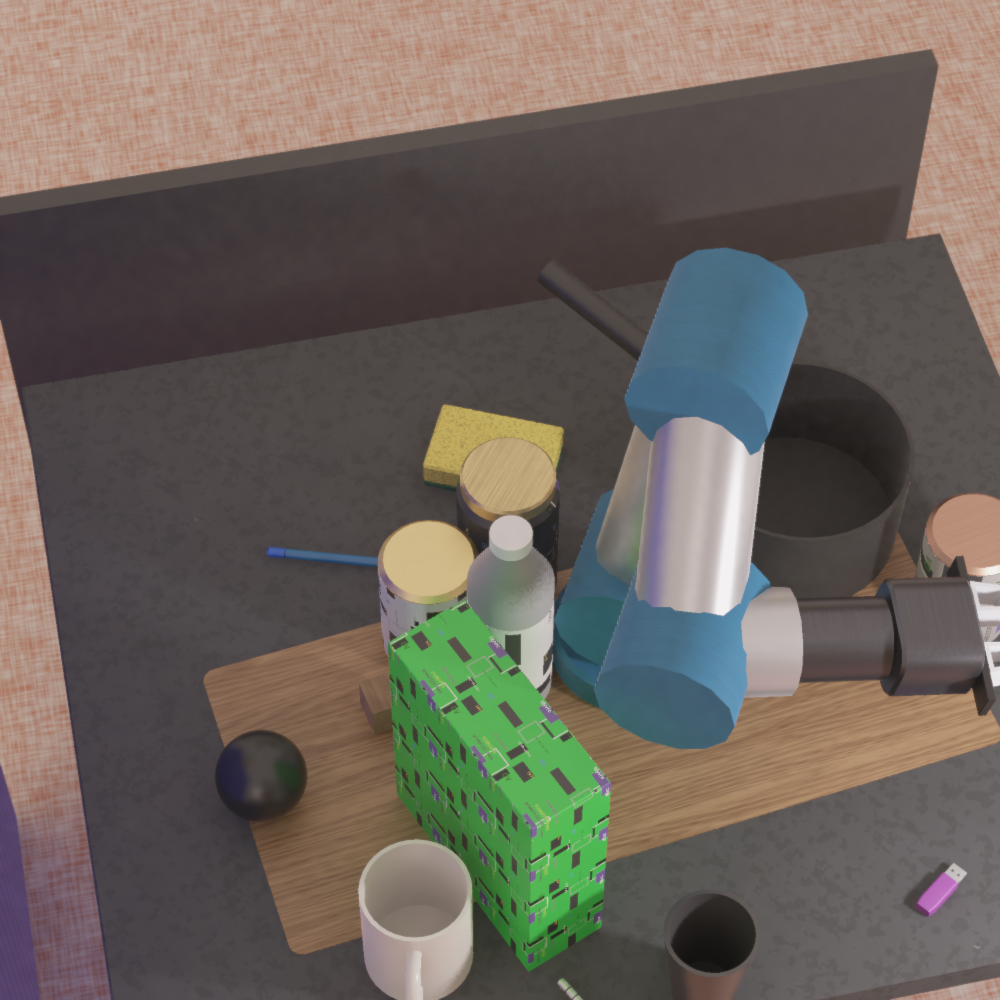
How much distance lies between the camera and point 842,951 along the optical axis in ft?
6.257

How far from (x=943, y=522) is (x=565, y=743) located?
1.271 feet

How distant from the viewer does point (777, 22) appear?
3.431m

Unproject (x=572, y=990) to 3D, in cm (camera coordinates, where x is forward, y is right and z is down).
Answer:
(188.0, 5.0, 34.1)

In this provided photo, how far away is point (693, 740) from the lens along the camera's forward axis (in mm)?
1772

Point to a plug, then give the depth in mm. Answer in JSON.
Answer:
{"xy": [940, 890], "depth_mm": 1924}

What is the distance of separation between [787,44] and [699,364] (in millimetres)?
1811

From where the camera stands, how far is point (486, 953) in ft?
6.253

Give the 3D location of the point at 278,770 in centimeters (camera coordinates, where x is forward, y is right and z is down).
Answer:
(192.1, -15.8, 19.2)

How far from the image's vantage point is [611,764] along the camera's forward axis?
1.994 meters

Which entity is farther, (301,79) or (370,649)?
(301,79)

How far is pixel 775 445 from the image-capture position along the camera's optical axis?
2.161 meters

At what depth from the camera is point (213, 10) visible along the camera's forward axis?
3443mm

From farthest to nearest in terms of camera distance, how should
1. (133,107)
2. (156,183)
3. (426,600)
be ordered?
(133,107), (156,183), (426,600)

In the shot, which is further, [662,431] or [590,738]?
[590,738]

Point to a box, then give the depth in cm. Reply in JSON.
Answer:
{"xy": [499, 783], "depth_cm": 174.8}

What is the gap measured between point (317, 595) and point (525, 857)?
0.385 meters

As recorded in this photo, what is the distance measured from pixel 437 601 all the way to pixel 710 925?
30.4cm

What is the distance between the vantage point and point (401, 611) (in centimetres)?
196.8
